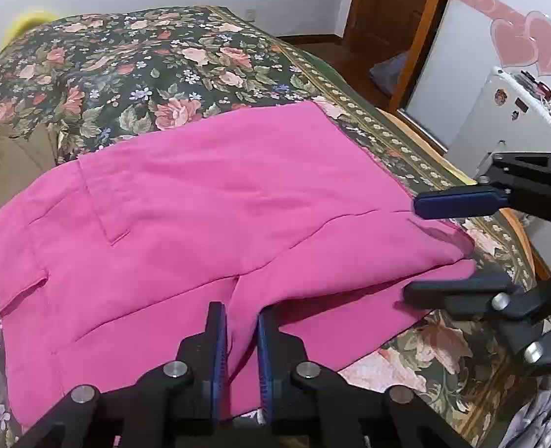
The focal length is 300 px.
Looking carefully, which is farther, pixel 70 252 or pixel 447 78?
pixel 447 78

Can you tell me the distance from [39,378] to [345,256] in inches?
6.43

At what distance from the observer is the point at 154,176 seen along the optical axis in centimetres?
19.3

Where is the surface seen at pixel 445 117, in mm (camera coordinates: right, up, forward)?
(813, 503, 1199)

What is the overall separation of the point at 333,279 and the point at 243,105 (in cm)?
29.9

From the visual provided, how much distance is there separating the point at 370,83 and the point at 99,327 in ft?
6.774

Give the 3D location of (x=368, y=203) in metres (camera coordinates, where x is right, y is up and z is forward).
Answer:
(0.065, 0.014, 0.203)

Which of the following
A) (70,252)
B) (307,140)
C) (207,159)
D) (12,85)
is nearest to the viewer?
(70,252)

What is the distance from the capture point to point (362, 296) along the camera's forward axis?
14.4 centimetres

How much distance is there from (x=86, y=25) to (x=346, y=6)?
7.027 ft

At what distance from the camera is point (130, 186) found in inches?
7.06

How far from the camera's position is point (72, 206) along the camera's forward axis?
163mm

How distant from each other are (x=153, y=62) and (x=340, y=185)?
315 mm

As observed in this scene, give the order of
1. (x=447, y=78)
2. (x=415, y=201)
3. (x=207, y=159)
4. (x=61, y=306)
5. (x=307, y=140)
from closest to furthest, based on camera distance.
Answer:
1. (x=61, y=306)
2. (x=415, y=201)
3. (x=207, y=159)
4. (x=307, y=140)
5. (x=447, y=78)

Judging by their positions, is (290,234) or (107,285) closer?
(107,285)

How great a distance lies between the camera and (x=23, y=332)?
0.112m

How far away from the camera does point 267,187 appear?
0.197 m

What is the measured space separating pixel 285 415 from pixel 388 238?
0.120m

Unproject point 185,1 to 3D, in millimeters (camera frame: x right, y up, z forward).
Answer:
(-449, 1234, 1271)

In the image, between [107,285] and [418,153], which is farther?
[418,153]

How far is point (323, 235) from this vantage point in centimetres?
16.0

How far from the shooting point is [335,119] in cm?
40.5

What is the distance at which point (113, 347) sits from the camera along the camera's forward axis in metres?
0.112
